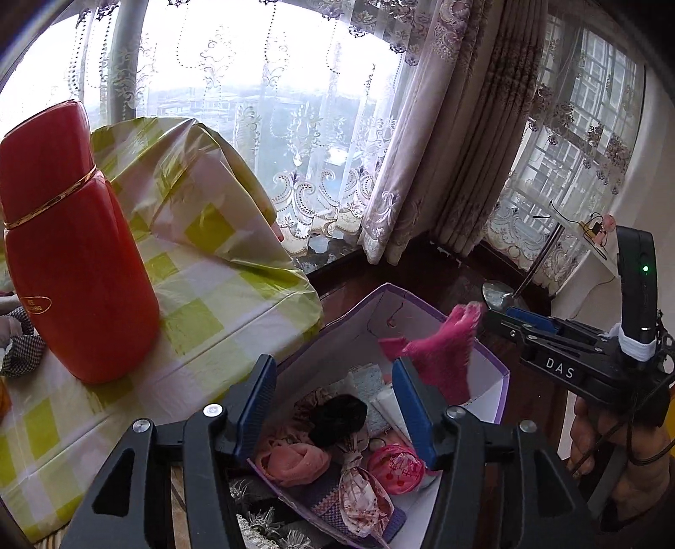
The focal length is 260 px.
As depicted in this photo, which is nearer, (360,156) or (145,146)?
(145,146)

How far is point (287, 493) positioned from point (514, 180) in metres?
1.885

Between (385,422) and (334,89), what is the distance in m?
0.906

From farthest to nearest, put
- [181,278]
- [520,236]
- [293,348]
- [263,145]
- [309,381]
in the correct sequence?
[520,236] → [263,145] → [309,381] → [181,278] → [293,348]

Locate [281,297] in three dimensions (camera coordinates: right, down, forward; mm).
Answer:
(-58, 6, 288)

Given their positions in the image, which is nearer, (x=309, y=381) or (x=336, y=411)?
(x=336, y=411)

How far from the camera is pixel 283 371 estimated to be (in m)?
0.269

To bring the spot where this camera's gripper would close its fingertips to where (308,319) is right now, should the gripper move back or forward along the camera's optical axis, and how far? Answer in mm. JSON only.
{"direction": "forward", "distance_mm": 146}

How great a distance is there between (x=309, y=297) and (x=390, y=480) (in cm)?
25.2

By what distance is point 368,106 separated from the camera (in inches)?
32.06

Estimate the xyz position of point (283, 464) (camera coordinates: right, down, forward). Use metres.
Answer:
(-0.050, 0.175, 0.218)

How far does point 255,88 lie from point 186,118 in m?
0.391

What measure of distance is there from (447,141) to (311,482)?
117.5 cm

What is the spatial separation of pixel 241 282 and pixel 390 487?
31.4cm

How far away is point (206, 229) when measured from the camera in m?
0.300

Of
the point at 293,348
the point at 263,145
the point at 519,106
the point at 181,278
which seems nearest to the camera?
the point at 293,348

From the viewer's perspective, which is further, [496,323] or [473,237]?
[473,237]

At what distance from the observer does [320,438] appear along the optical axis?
0.260 meters

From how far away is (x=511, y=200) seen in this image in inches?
54.61

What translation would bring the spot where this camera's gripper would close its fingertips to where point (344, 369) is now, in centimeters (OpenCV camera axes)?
(1.8, 8.8, 26.7)

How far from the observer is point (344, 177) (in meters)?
1.051

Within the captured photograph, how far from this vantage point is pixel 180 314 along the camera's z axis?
9.59 inches

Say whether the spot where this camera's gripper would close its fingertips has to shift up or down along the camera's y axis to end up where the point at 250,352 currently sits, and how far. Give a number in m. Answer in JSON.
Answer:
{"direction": "down", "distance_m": 0.023}

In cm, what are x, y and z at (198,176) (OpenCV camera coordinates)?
(-17.7, -15.1, 28.6)

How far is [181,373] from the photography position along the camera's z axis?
20.0 cm

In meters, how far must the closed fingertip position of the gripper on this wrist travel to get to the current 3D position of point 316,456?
0.168

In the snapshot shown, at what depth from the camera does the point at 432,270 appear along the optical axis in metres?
1.544
